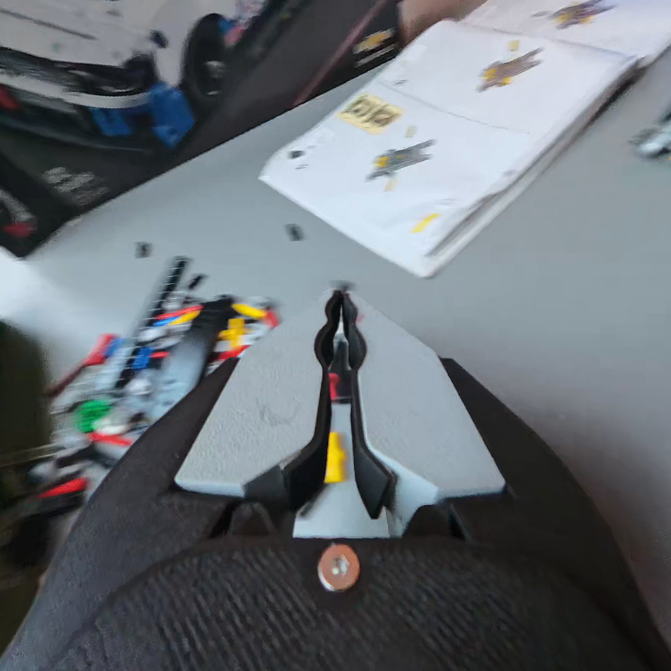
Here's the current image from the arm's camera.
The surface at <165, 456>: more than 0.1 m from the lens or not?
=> no
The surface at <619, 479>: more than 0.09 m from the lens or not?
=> yes
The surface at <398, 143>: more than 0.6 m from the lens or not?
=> no
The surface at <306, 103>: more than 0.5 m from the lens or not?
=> no
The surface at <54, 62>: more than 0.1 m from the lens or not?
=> yes
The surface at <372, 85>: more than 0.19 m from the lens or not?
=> yes
